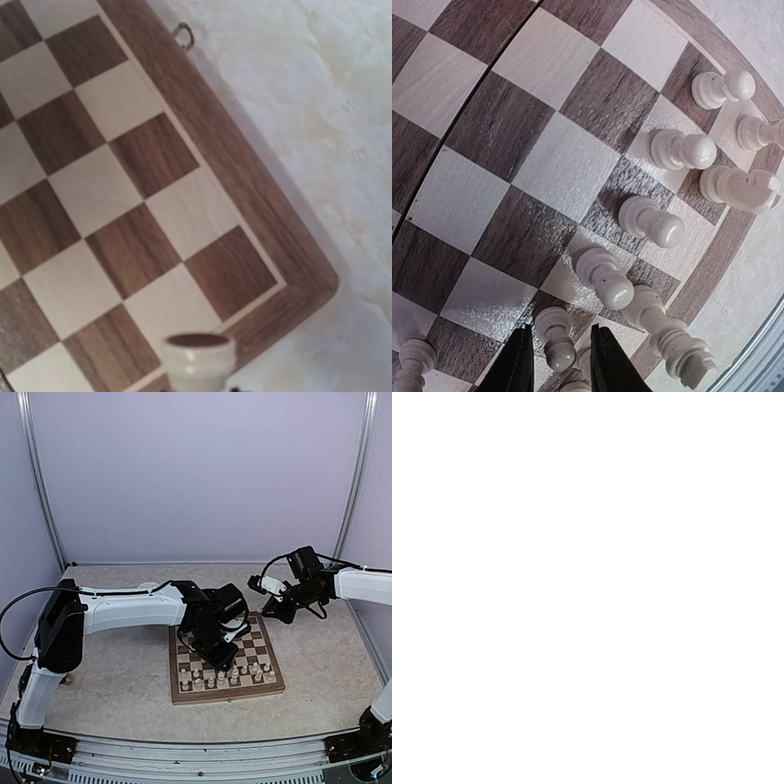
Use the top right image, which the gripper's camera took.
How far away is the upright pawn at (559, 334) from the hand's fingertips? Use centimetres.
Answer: 0.5
